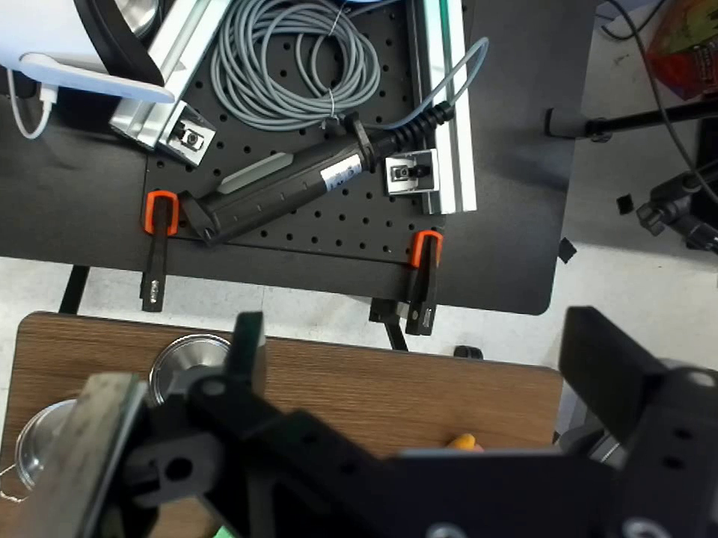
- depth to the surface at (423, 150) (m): 0.571
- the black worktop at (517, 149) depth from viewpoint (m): 0.641
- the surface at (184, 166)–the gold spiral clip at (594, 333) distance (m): not in frame
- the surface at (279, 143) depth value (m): 0.544
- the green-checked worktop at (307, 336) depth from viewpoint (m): no green-checked worktop in this image
